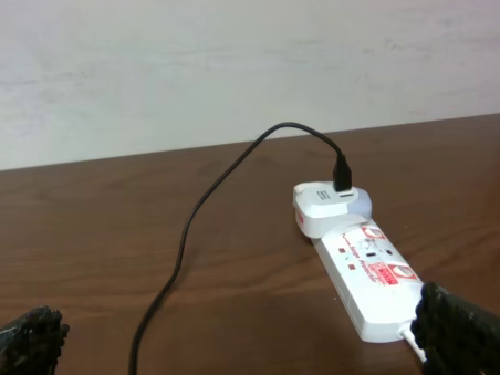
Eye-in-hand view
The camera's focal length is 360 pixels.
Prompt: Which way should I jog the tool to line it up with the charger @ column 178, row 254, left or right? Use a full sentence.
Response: Aligning the TCP with the charger @ column 178, row 254 requires a shift to the left.

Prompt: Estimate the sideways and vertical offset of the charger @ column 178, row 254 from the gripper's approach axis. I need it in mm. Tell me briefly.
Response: Move the gripper 49 mm left and 134 mm down.

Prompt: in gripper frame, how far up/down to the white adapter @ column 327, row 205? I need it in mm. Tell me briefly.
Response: Shift 74 mm down.

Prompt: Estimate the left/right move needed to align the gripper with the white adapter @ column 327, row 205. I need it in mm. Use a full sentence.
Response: The side-to-side move that centers the gripper on the white adapter @ column 327, row 205 is 95 mm right.

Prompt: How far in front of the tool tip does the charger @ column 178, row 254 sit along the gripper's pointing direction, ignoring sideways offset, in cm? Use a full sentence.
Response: In the pointing direction, the distance still to close between the jaws and the charger @ column 178, row 254 is 24 cm.

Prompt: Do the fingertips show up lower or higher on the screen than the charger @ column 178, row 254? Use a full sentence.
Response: The fingertips are lower in the image.

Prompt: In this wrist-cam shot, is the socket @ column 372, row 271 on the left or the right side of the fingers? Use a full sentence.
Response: With respect to the fingers, the socket @ column 372, row 271 is located on the right.

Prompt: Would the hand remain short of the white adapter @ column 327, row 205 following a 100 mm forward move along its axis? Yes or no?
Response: Yes.

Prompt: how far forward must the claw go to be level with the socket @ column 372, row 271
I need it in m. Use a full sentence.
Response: Looking down the gripper's axis, the fingertips are behind the socket @ column 372, row 271 by 0.17 m.

